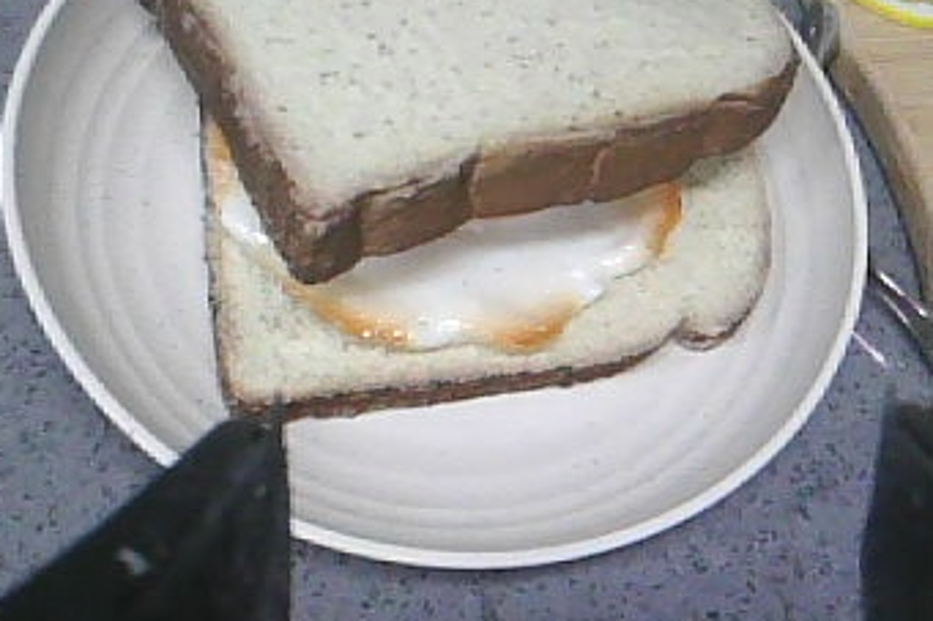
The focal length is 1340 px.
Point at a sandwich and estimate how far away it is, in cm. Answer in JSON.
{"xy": [491, 108], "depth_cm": 27.9}
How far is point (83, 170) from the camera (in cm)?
30.4
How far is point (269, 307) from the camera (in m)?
0.288
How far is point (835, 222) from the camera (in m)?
0.330
